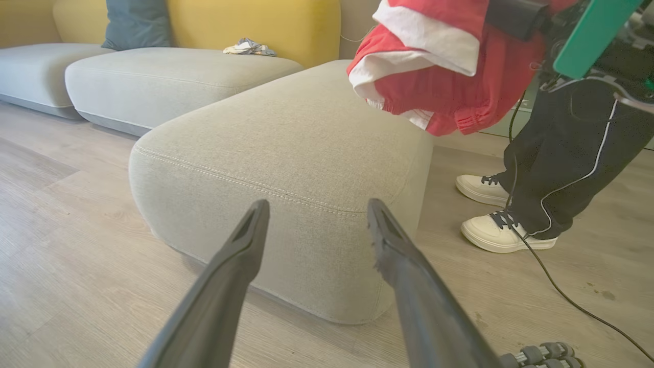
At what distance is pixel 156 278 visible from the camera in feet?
1.998

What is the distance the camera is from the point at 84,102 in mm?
1196

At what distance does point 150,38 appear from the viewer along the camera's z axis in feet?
4.517

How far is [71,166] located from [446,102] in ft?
4.621

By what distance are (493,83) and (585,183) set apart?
0.592 meters

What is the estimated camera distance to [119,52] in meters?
1.236

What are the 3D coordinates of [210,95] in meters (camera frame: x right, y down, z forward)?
(-0.401, -0.288, 0.880)

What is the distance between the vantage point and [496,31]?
0.178 m

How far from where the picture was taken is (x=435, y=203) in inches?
35.61

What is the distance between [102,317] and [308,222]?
1.814 ft

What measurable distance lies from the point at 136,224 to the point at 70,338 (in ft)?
1.108

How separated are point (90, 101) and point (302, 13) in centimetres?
110.4

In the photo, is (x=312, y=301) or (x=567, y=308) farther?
(x=567, y=308)

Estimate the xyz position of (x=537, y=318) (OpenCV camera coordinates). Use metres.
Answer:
(0.490, 0.323, 0.550)

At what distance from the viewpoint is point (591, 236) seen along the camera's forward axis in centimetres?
77.3

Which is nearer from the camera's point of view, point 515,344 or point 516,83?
point 516,83

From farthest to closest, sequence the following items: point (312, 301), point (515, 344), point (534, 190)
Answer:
point (534, 190) → point (515, 344) → point (312, 301)

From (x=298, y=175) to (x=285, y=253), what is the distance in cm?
12.0

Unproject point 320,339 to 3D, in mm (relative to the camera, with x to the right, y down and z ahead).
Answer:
(-8, 331, 509)

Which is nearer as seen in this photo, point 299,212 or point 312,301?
point 299,212

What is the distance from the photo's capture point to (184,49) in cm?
126.3

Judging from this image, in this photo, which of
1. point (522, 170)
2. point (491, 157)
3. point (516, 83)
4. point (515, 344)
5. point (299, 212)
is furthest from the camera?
point (491, 157)

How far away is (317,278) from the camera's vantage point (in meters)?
0.378
